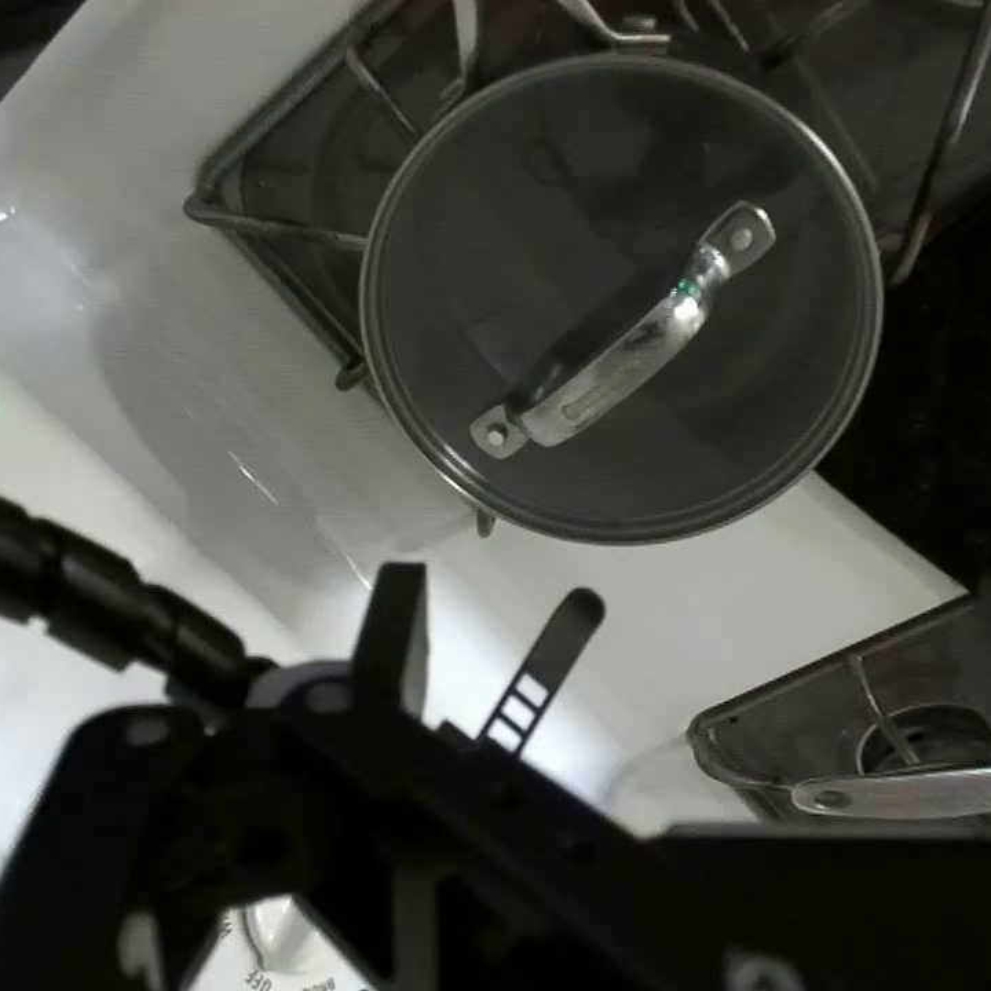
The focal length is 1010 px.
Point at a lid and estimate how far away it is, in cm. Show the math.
Pixel: (540, 256)
Edges: (362, 298), (880, 298)
Span in pixels = 880 - 362 = 518 px
Real span ≈ 16.5 cm
Depth = focal length × real span / span in pixels = 1010 × 16.5 / 518 = 32.2 cm
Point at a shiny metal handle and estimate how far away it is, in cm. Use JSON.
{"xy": [614, 373], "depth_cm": 31.5}
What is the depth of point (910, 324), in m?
0.434
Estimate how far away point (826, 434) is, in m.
0.347
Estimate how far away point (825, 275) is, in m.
0.317
